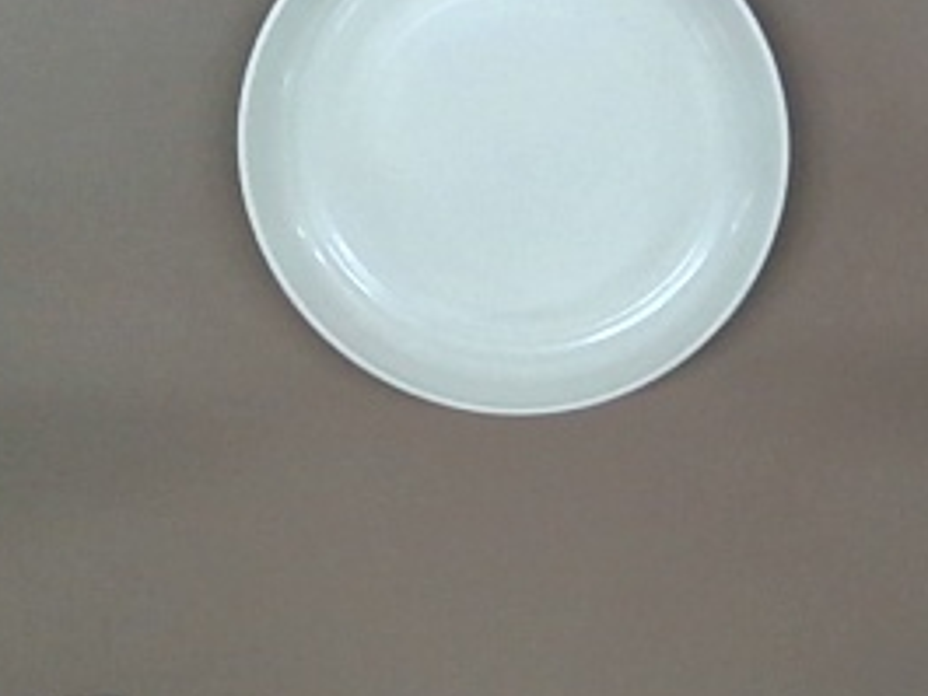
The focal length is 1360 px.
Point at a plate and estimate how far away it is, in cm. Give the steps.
Position in the image: (516, 134)
Edge pixels: (239, 143), (786, 143)
Apparent span = 786 - 239 = 547 px
Real span ~ 19.7 cm
Depth = focal length * real span / apparent span = 1360 * 19.7 / 547 = 49.0 cm
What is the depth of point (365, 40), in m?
0.493
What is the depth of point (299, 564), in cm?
56.0
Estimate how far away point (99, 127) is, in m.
0.511
